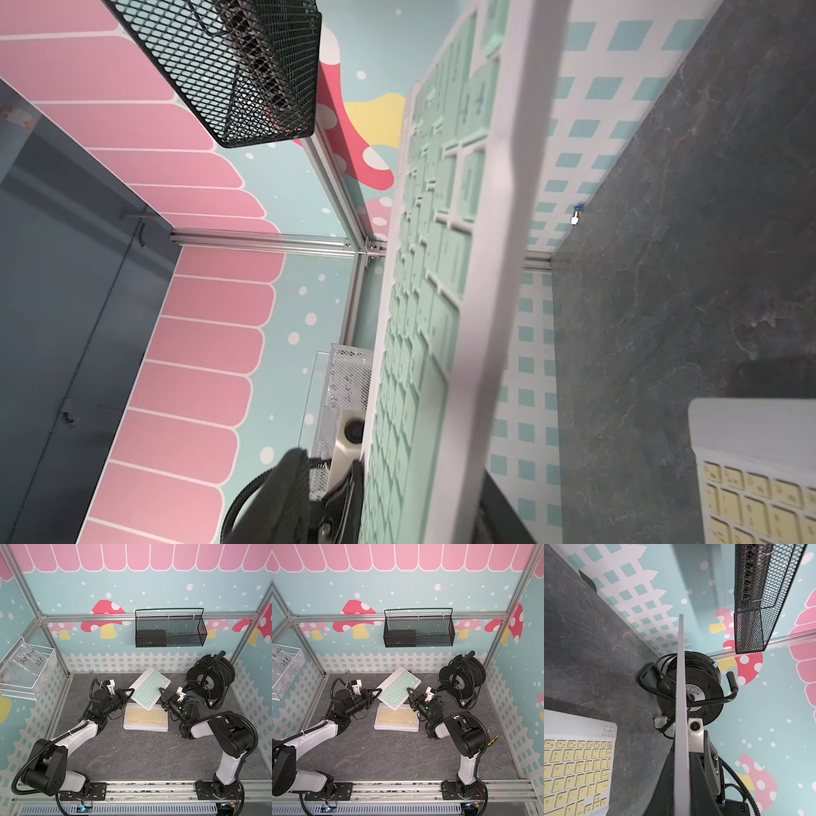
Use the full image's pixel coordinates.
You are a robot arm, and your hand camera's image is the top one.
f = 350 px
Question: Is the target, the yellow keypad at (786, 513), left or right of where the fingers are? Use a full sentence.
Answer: To bring the tool in line with the yellow keypad at (786, 513), nudge it right.

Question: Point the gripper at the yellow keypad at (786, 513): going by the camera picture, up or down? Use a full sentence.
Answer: To line up on the yellow keypad at (786, 513), the camera view shows the gripper should go down.

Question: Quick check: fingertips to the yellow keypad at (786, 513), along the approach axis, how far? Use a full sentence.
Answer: The along-axis distance from the fingertips to the yellow keypad at (786, 513) works out to 1.7 in.

